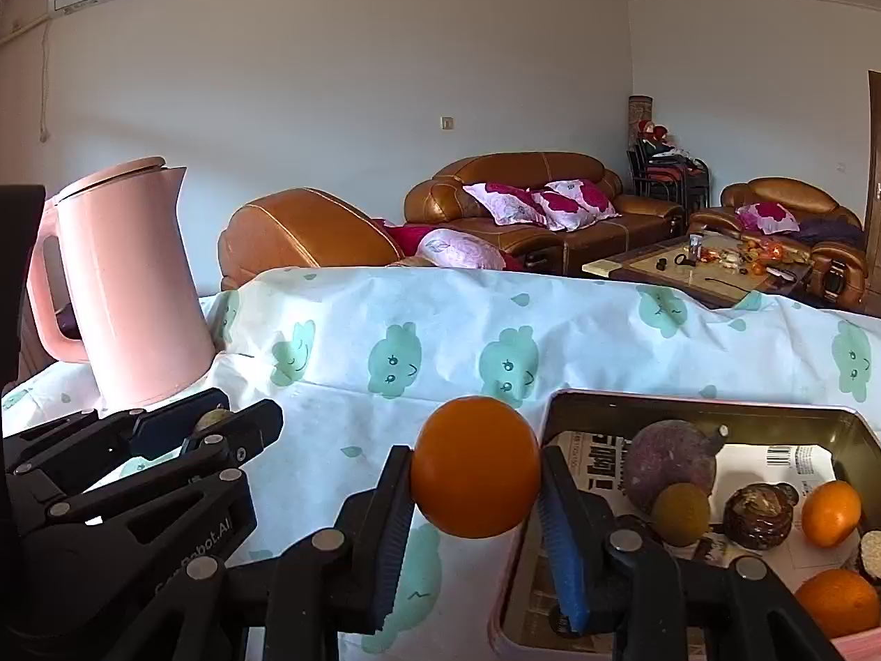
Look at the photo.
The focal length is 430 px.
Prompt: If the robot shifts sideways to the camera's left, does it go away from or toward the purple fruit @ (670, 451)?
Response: Away from.

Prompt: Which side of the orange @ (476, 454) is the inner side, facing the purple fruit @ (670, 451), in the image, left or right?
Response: Right.

